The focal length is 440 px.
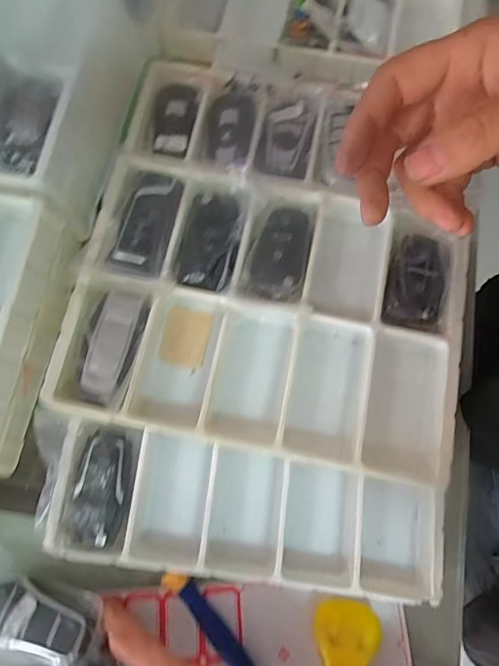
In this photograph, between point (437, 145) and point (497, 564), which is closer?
point (437, 145)

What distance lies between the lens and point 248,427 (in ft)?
0.916

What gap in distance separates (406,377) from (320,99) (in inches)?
8.66

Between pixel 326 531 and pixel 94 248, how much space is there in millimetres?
237

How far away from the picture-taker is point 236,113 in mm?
345

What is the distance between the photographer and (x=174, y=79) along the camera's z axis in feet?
1.164

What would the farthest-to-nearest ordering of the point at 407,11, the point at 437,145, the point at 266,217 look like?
the point at 407,11 → the point at 266,217 → the point at 437,145

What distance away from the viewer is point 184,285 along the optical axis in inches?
11.16

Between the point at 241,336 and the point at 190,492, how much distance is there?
113mm

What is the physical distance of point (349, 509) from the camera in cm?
29.3

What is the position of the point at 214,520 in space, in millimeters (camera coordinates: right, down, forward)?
(-23, 123, 291)

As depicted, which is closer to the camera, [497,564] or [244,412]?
[244,412]

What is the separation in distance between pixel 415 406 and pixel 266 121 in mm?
236

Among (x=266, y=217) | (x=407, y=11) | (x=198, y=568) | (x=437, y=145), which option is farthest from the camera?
(x=407, y=11)

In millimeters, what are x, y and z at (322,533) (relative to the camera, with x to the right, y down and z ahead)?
(47, 130, 289)

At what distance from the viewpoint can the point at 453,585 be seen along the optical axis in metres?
0.282

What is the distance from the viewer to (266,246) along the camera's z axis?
288mm

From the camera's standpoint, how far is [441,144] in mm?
170

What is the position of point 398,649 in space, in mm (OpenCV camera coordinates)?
(90, 190, 268)

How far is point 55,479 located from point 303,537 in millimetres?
161

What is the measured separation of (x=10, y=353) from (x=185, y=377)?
107 mm

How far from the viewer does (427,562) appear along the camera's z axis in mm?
277

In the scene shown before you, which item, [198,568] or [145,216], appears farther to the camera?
[145,216]
